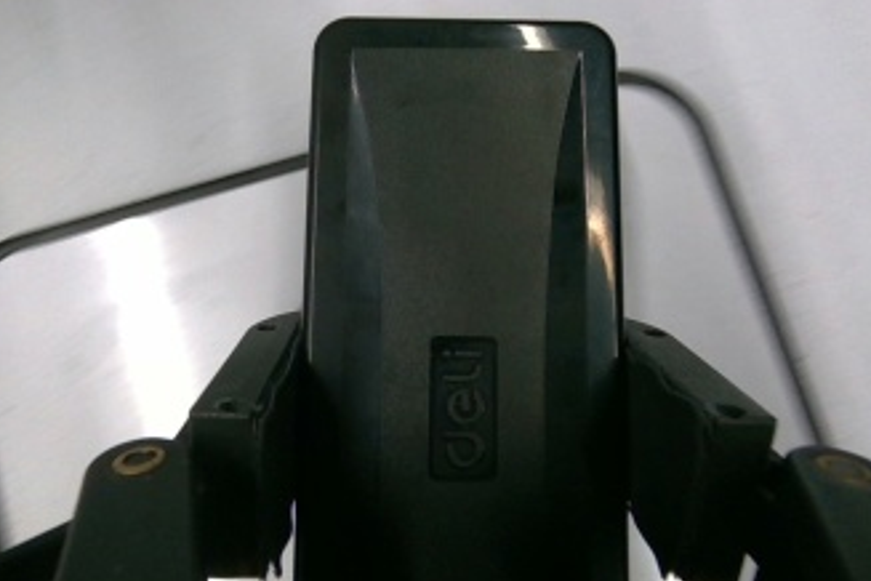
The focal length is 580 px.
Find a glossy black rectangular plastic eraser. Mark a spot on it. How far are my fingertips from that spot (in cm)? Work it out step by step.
Where the fingertips would meet: pixel (439, 345), depth ≈ 11.2 cm
Glossy black rectangular plastic eraser: pixel (462, 494), depth ≈ 7.7 cm
Ahead = object depth - fingertip depth = 7.7 - 11.2 = -3.5 cm
Right of the fingertips ≈ 0.0 cm
Down from the fingertips ≈ 1.8 cm
Straight-line distance = √(ahead² + right² + down²) = √((-3.5)² + 0.0² + 1.8²) = 3.9 cm
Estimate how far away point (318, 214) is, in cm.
8.2
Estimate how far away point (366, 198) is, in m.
0.082
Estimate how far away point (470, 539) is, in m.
0.076
